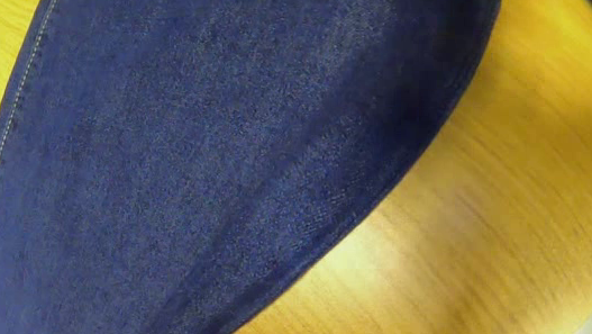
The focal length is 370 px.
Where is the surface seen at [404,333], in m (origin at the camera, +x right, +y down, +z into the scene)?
(0.034, 0.046, 0.086)

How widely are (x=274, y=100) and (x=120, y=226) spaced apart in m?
0.073

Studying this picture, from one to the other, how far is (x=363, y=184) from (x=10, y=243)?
0.169 meters

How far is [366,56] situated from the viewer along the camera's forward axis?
90mm

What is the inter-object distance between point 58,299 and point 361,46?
0.160 m

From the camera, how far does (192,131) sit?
0.359 feet

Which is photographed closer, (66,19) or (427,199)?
(427,199)

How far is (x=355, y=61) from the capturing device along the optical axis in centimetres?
9.2

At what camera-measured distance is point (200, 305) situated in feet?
0.330

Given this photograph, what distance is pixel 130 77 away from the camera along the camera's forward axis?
0.120 meters

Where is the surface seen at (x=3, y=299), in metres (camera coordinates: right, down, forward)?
(-0.154, 0.081, 0.134)

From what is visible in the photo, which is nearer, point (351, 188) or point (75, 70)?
point (351, 188)

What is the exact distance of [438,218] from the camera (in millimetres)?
88

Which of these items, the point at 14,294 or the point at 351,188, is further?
the point at 14,294

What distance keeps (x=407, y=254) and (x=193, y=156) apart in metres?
0.070

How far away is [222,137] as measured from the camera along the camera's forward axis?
0.106m

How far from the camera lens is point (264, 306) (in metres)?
0.098

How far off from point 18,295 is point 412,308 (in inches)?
7.09

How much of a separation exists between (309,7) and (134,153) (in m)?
0.081

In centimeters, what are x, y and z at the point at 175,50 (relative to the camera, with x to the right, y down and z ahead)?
(-3.7, -4.7, 11.4)

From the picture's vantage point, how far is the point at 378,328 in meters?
0.088
